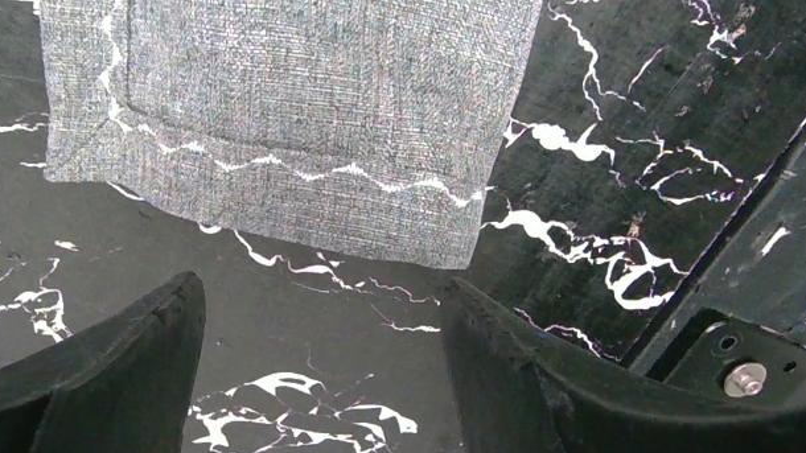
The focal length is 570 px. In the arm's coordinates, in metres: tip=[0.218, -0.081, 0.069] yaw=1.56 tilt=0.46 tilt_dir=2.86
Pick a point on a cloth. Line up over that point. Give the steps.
Cloth: at (287, 33)
Spot straight below the gripper: (300, 198)
Offset right in the image ≈ -0.006 m
Offset up in the image ≈ 0.060 m
Image right, in the arm's axes = (cos(yaw), sin(yaw)) = (cos(1.56), sin(1.56)) = (0.011, 1.000)
Image up, in the arm's axes = (-sin(yaw), cos(yaw)) = (-1.000, 0.011)
Move = offset right · image right + offset up · image up = -0.006 · (0.011, 1.000) + 0.060 · (-1.000, 0.011) = (-0.060, -0.005) m
Goal = tip + move = (0.218, -0.081) + (-0.060, -0.005) = (0.158, -0.086) m
Length of the move = √((-0.060)² + (-0.005)²) = 0.060 m
Lined up before moving (within 0.02 m)? 0.060 ≥ 0.02, so no
